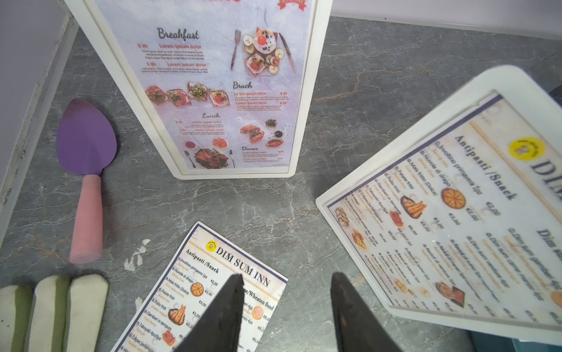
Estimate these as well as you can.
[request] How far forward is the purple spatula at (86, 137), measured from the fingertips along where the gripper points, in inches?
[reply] 7.9
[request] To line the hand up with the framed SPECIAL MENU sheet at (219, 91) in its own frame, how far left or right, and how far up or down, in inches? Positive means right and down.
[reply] [-2.3, -2.7]
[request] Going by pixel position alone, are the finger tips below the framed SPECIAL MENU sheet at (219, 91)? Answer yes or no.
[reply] yes
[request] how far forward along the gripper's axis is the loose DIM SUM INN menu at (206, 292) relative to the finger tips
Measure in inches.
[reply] 3.7
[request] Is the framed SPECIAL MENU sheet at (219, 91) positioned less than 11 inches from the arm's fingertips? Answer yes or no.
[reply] yes
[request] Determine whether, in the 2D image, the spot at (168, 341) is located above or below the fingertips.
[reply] below
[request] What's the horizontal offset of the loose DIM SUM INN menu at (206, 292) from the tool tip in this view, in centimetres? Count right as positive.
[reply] -9.5
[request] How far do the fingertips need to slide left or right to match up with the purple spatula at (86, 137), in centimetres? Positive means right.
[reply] -27.0
